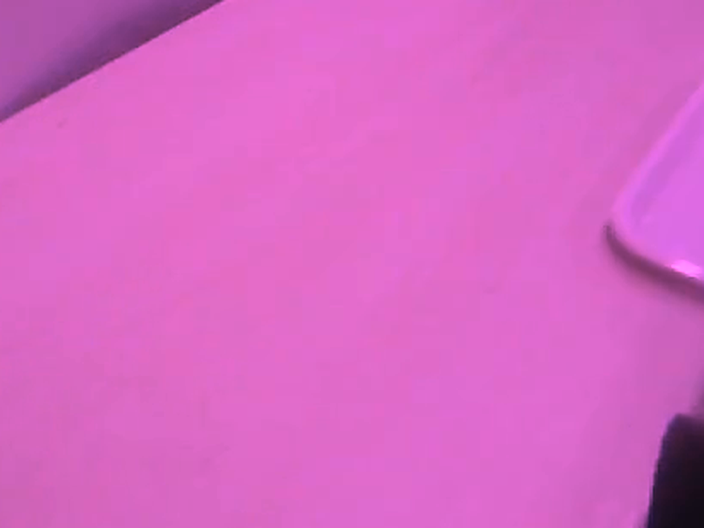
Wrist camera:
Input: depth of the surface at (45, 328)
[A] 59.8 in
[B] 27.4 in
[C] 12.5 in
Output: C
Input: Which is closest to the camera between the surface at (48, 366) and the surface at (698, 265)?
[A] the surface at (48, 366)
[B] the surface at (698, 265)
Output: A
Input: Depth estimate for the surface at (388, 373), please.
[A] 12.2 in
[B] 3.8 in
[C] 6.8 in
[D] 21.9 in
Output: A
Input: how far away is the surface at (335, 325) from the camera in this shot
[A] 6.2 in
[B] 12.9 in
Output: B
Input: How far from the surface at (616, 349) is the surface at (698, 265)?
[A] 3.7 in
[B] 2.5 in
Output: B
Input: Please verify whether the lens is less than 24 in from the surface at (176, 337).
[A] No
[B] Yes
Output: B
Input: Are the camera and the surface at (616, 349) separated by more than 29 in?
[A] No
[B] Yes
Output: A
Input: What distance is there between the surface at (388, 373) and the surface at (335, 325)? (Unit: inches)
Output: 1.2 in.
